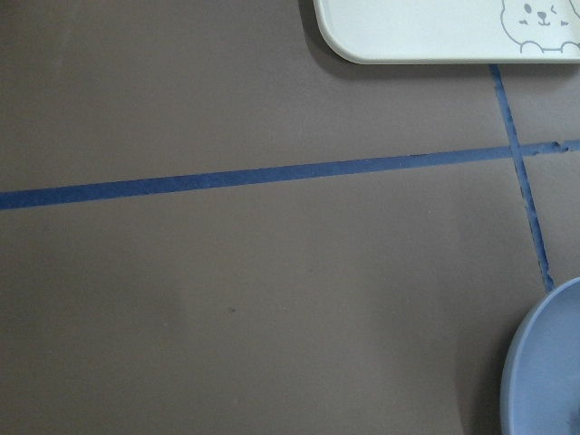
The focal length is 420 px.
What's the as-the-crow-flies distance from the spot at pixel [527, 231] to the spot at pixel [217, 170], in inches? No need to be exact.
10 in
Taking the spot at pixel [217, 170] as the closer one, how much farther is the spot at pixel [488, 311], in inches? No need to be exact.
2 in
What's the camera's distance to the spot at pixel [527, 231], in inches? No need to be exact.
13 in
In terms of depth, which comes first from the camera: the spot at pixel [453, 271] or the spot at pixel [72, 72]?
the spot at pixel [72, 72]
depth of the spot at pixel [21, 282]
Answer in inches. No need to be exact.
9 in
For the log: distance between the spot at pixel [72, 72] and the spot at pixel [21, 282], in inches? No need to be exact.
5 in
